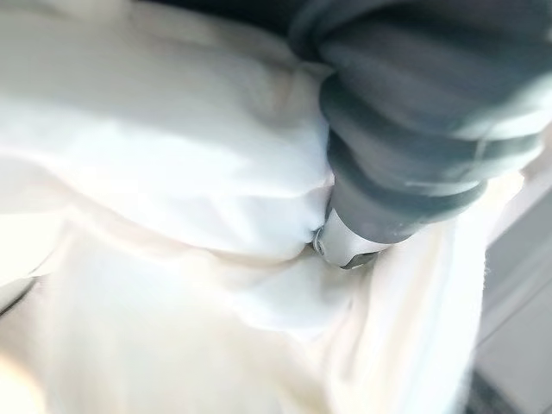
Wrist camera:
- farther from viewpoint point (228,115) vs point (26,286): point (26,286)
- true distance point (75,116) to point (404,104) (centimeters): 7.6
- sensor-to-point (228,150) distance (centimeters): 7.2
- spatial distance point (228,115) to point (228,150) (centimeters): 0.9
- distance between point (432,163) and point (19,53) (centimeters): 9.9
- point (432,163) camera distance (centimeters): 6.3
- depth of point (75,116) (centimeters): 6.5
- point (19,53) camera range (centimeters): 6.1
